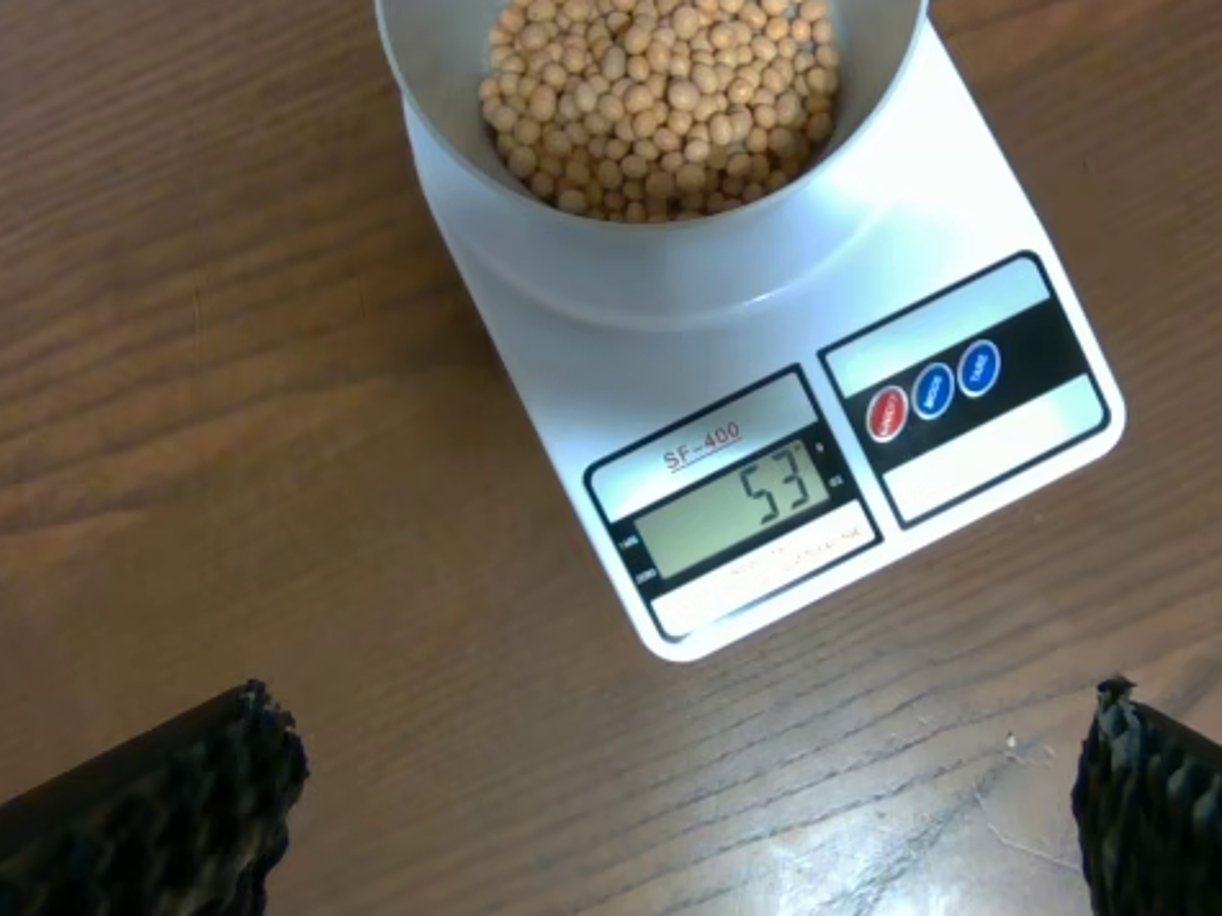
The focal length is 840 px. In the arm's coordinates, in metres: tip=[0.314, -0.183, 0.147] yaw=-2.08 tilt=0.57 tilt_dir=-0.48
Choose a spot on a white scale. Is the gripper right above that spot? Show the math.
White scale: pixel (793, 423)
Spot straight below the gripper: (700, 631)
Error right in the image ≈ 0.026 m
Error up in the image ≈ 0.058 m
Image right, in the arm's axes = (cos(yaw), sin(yaw)) = (cos(-2.08), sin(-2.08)) = (-0.487, -0.873)
Image up, in the arm's axes = (-sin(yaw), cos(yaw)) = (0.873, -0.487)
Move = error right · image right + error up · image up = 0.026 · (-0.487, -0.873) + 0.058 · (0.873, -0.487) = (0.038, -0.051) m
New position = tip + move = (0.314, -0.183) + (0.038, -0.051) = (0.352, -0.234) m
Distance to move = √(0.038² + (-0.051)²) = 0.064 m
Lined up (within 0.02 m)? 0.064 ≥ 0.02, so no
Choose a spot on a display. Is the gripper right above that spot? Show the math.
Display: pixel (770, 490)
Spot straight below the gripper: (700, 631)
Error right in the image ≈ 0.019 m
Error up in the image ≈ 0.039 m
Image right, in the arm's axes = (cos(yaw), sin(yaw)) = (cos(-2.08), sin(-2.08)) = (-0.487, -0.873)
Image up, in the arm's axes = (-sin(yaw), cos(yaw)) = (0.873, -0.487)
Move = error right · image right + error up · image up = 0.019 · (-0.487, -0.873) + 0.039 · (0.873, -0.487) = (0.025, -0.036) m
New position = tip + move = (0.314, -0.183) + (0.025, -0.036) = (0.339, -0.219) m
Distance to move = √(0.025² + (-0.036)²) = 0.044 m
Lined up (within 0.02 m)? 0.044 ≥ 0.02, so no
